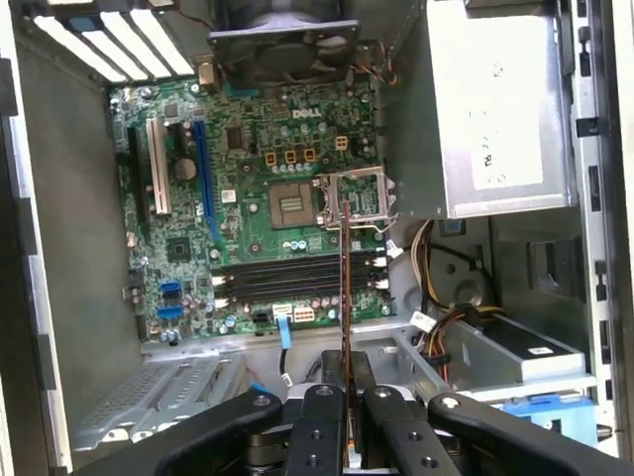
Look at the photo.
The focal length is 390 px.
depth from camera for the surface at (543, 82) Depth: 9.2 in.
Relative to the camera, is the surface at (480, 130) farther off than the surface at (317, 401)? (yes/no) yes
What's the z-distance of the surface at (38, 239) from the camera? Somewhere near 8.5 in.
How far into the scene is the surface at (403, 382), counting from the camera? Roughly 14.6 in.
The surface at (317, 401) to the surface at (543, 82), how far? It's about 9.1 in.
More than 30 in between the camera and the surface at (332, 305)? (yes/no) no
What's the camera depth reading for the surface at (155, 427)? 9.4 in from the camera.
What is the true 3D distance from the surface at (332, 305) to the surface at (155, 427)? Around 7.2 in, point to point.
